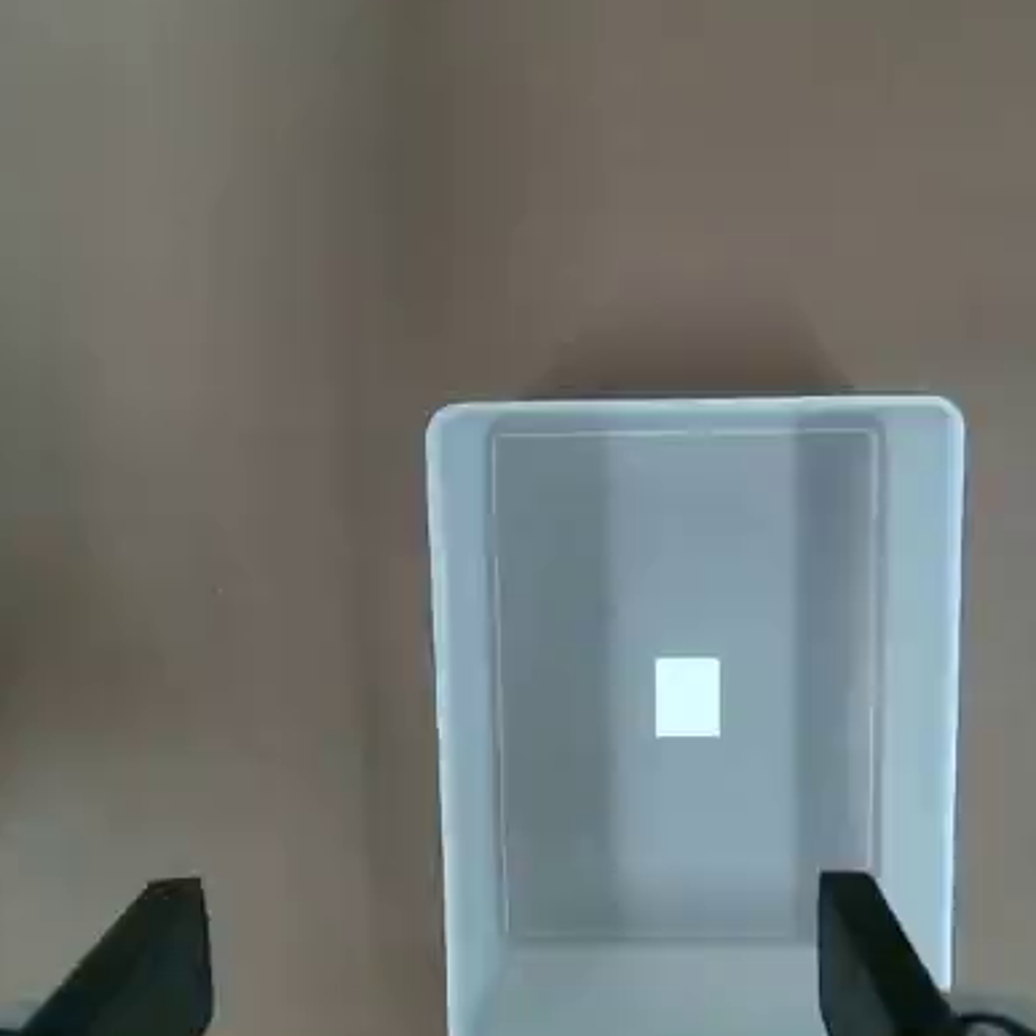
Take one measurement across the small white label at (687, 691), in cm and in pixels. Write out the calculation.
Physical span ≈ 4.6 cm
Endpoints: (687, 657), (687, 737)
Span in the image = 737 - 657 = 80 px
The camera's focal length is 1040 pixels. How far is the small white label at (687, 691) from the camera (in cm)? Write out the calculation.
Depth = focal length * physical span / span in the image = 1040 * 4.6 / 80 = 59.8 cm
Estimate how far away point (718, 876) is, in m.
0.59
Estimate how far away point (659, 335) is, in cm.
56.0
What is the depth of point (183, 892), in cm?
14.0
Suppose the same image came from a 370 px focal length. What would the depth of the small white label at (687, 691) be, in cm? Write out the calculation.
Depth = focal length * physical span / span in the image = 370 * 4.6 / 80 = 21.3 cm
